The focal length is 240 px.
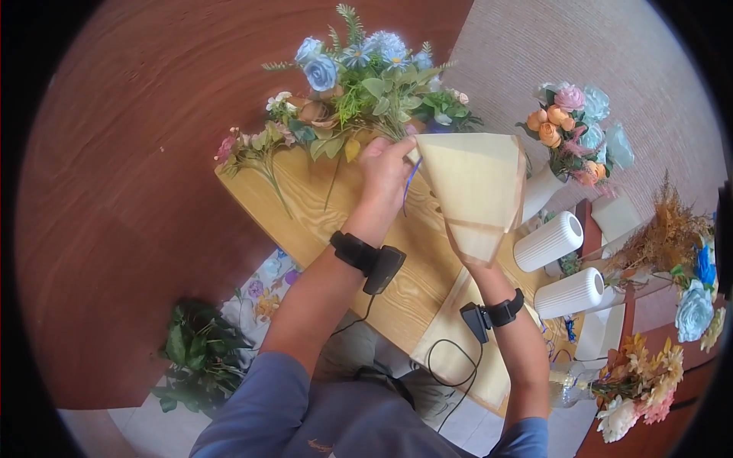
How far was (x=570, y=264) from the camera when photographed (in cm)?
49.3

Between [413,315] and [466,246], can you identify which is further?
[413,315]

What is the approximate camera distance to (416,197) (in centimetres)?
57.6

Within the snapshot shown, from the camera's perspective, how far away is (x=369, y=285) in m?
0.313

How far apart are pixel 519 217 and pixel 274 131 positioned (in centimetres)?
54.1

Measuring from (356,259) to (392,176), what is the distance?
12.0 cm

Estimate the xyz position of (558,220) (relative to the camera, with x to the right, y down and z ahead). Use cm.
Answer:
(42.1, -4.5, 42.1)

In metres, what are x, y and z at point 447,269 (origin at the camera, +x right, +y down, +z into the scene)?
(0.162, 0.067, 0.514)

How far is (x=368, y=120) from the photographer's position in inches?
12.70

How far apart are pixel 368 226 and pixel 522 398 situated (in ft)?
1.129

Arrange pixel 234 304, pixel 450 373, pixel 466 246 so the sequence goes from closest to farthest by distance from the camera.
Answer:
pixel 466 246 → pixel 450 373 → pixel 234 304

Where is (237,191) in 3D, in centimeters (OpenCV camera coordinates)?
(-35.5, -12.4, 51.7)

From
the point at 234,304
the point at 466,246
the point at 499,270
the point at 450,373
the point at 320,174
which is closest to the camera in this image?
the point at 466,246

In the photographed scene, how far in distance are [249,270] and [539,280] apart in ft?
4.066

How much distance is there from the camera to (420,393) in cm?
52.0

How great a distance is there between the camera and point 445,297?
19.30 inches

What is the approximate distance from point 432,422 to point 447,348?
252mm

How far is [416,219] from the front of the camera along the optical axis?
55.4 cm

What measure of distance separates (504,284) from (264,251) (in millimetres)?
1097

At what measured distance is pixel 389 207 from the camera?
319mm

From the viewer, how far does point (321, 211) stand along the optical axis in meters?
0.522

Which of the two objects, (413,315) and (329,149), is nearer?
(329,149)

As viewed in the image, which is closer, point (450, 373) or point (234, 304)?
point (450, 373)
